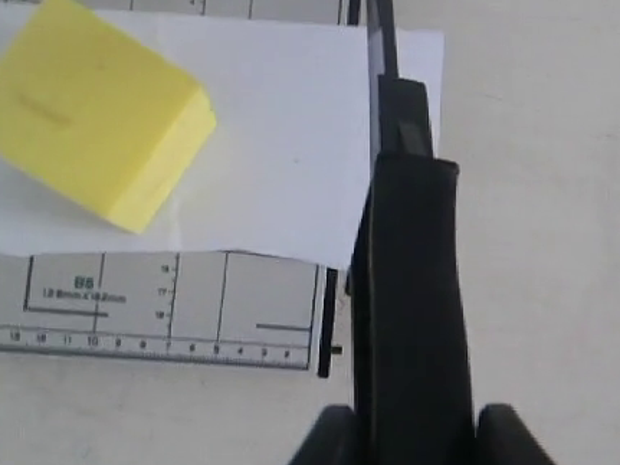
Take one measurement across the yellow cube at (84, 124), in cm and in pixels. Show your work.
Physical span: about 5.8 cm
Edge pixels: (46, 185), (137, 43)
Span in pixels = sqrt((137 - 46)^2 + (185 - 43)^2) = 169 px
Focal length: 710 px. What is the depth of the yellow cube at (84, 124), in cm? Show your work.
Distance from the camera = focal length * physical span / span in pixels = 710 * 5.8 / 169 = 24.4 cm
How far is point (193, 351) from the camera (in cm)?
30.4
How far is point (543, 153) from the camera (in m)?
0.374
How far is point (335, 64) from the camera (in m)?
0.320
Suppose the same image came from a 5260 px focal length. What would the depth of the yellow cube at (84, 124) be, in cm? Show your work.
Distance from the camera = focal length * physical span / span in pixels = 5260 * 5.8 / 169 = 180.5 cm
